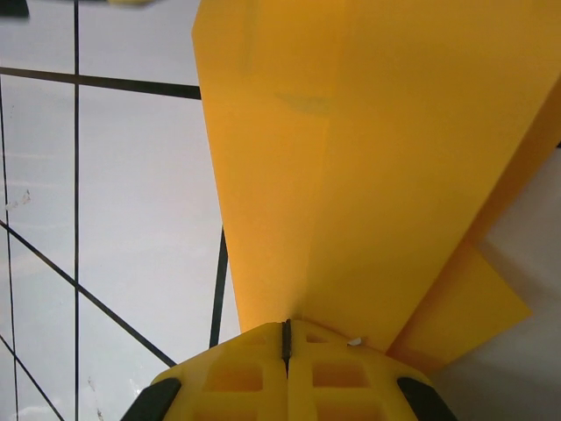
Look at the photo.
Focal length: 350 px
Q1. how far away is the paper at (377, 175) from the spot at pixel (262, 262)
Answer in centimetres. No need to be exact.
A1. 4 cm.

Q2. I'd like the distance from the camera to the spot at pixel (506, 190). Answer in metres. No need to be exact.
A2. 0.06 m.

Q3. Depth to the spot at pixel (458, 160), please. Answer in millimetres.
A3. 62 mm.

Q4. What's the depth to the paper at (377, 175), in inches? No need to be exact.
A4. 3 in.

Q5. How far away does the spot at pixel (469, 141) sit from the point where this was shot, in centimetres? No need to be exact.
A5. 6 cm.

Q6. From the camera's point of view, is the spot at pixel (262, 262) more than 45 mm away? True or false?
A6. True.

